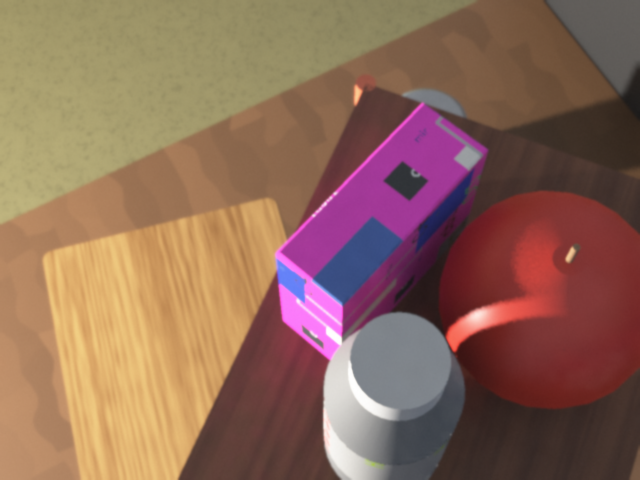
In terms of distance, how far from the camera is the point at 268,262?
91.0 centimetres

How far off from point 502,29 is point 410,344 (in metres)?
0.76

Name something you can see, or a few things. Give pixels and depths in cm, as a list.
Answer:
- box [379,230]: 35.1 cm

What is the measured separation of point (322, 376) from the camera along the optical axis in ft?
1.31

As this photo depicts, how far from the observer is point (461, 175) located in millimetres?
360

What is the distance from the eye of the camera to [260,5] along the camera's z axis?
2.08m

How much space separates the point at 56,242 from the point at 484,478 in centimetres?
62.0

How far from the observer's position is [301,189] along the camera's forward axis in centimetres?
94.1

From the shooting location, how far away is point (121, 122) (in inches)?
77.55

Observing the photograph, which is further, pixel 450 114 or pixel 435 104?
pixel 435 104

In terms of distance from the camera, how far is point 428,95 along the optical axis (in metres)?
0.84

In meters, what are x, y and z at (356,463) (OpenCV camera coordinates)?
(0.012, 0.075, 0.342)

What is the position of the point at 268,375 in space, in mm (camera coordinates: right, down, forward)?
(-20, 53, 401)

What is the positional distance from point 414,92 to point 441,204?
49.2 cm

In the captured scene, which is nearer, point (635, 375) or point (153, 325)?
point (635, 375)

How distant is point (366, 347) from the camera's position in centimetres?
30.5

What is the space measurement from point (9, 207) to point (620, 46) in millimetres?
1284

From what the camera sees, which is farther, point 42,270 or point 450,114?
point 42,270
